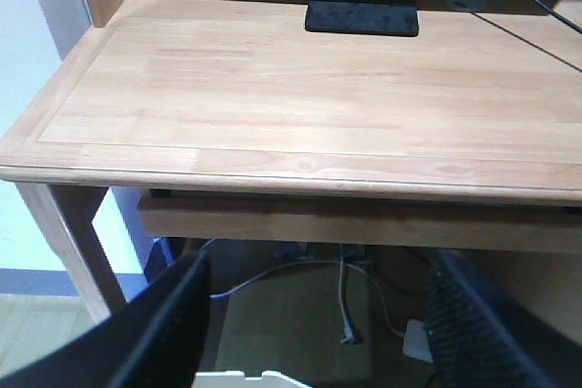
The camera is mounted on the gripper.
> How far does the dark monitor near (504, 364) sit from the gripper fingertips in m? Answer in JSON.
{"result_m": 0.051}
